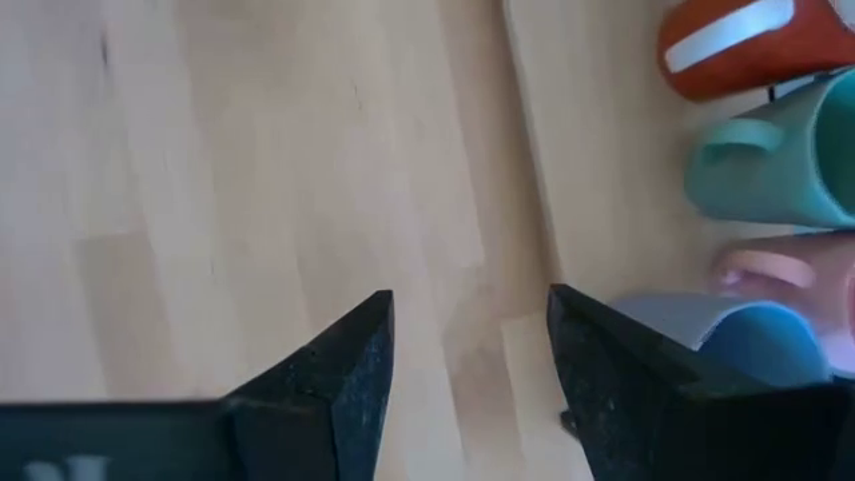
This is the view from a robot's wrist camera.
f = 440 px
To slide the green mug at (770,173) toward the centre of the photo, which side of it should you push on, right or left?
right

If this photo were turned upside down, which would then appear higher in it: the green mug at (770,173) or the pink mug at (791,269)?
the pink mug

If the hand sits mid-frame, which side of it, left or right, has less room to spare because of the pink mug at (791,269)?
right

